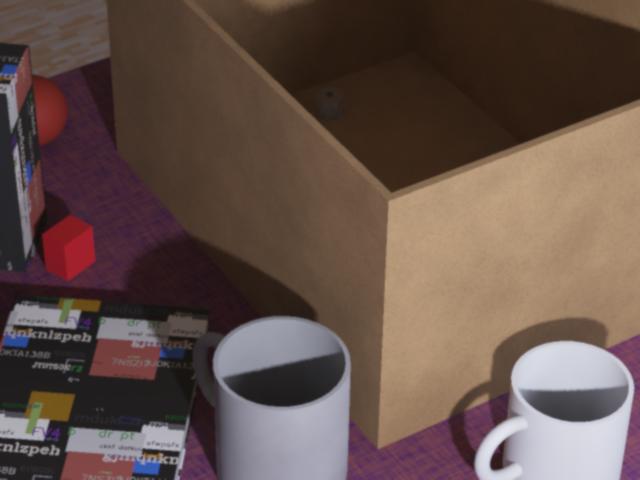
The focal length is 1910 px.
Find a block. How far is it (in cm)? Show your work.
Pixel: (68, 247)
Edges: (45, 264), (92, 231)
Size in pixels = sqrt((92 - 45)**2 + (264 - 231)**2) = 57 px
Actual size ~ 4.5 cm
Distance from the camera = focal length * actual size / size in pixels = 1910 * 4.5 / 57 = 150.8 cm
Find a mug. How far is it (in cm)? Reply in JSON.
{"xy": [567, 397], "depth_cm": 132.6}
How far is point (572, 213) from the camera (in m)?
1.294
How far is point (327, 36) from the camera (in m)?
1.634
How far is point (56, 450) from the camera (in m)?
1.296
